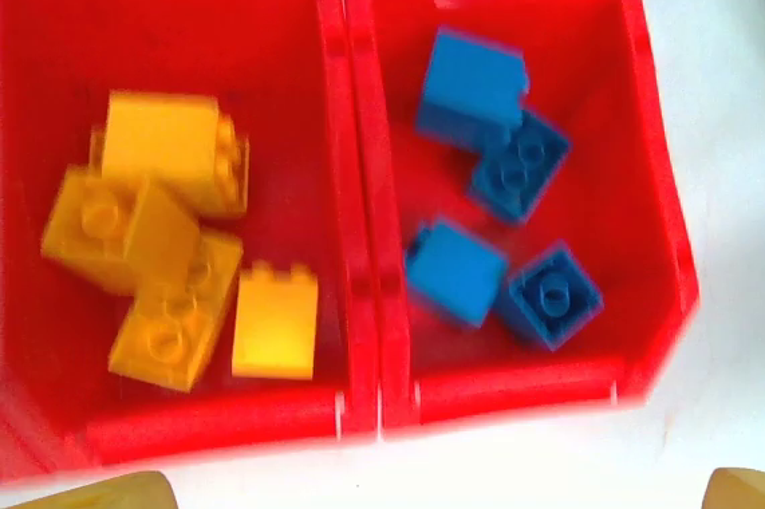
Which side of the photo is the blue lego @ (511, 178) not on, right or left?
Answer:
Left
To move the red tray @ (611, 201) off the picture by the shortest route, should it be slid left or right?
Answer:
Right
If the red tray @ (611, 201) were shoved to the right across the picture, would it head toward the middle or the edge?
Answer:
The edge
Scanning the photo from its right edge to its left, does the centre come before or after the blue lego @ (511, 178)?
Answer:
After
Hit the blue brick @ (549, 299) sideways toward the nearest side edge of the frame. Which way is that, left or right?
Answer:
Right
